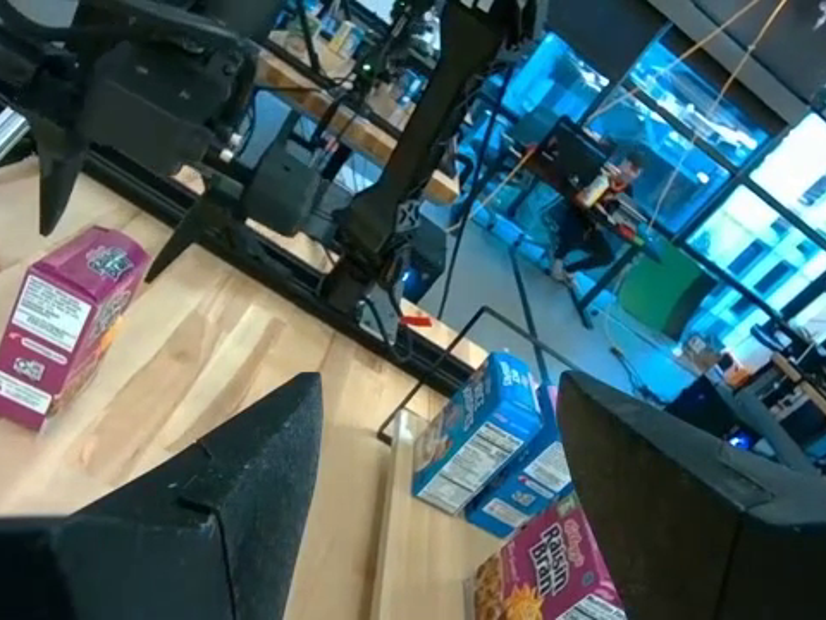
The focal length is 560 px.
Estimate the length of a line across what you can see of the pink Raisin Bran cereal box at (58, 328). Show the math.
Real span ≈ 13.5 cm
Endpoints: (15, 420), (105, 230)
Span in pixels = √((105 − 15)² + (420 − 230)²) = 210 px
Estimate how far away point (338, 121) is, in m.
1.56
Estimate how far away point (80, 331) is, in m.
0.33
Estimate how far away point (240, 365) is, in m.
0.53
